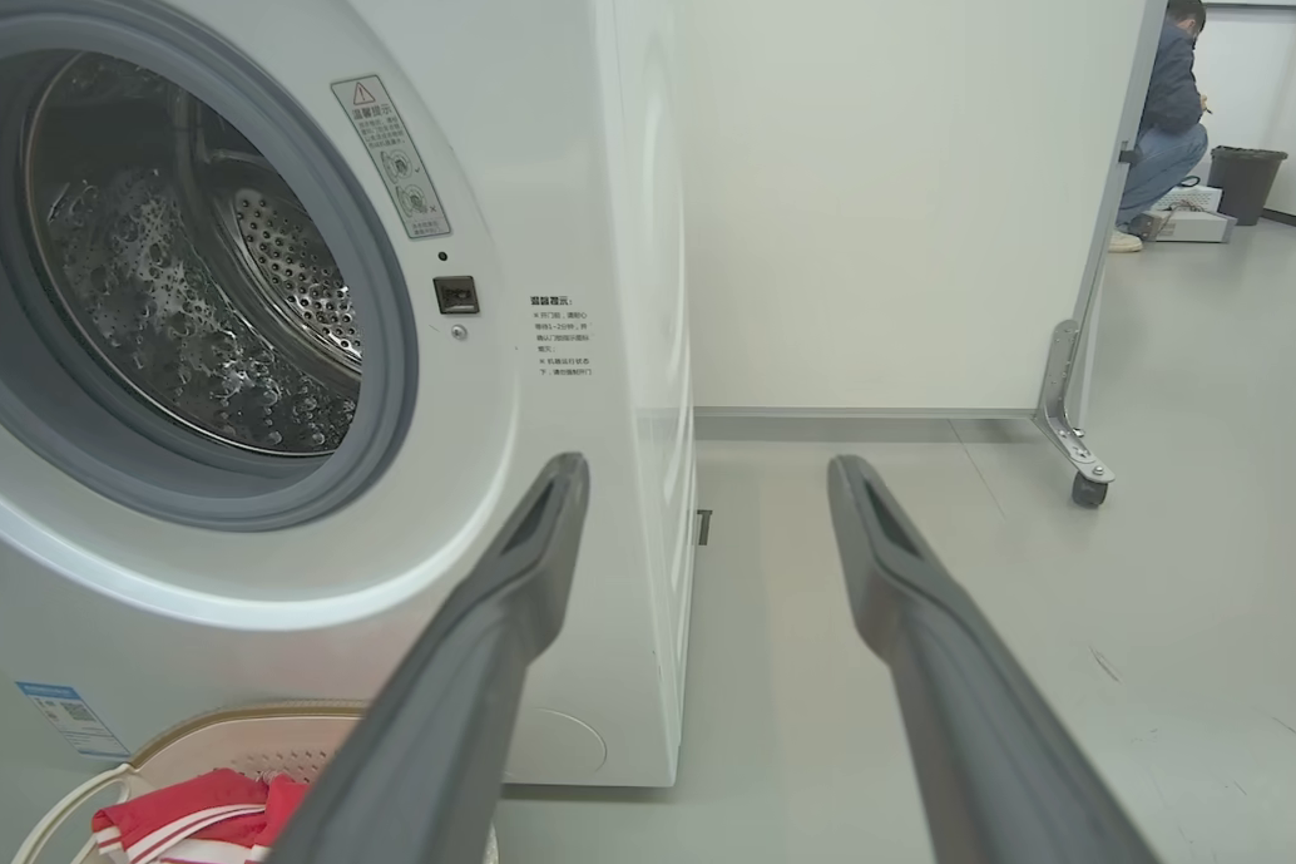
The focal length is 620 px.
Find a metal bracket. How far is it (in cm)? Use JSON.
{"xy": [1050, 418], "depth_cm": 87.7}
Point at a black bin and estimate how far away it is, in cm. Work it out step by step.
Pixel: (1245, 167)
Opposite edges: (1208, 183), (1270, 189)
Apparent span = √((1270 - 1208)² + (189 - 183)²) = 62 px
Real span ≈ 21.6 cm
Depth = focal length × real span / apparent span = 620 × 21.6 / 62 = 216.0 cm
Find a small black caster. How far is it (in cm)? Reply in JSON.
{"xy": [1089, 493], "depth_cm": 77.4}
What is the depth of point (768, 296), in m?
0.836
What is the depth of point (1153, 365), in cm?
114.6
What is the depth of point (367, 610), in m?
0.382
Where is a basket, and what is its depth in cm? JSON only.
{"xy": [265, 740], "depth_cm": 42.4}
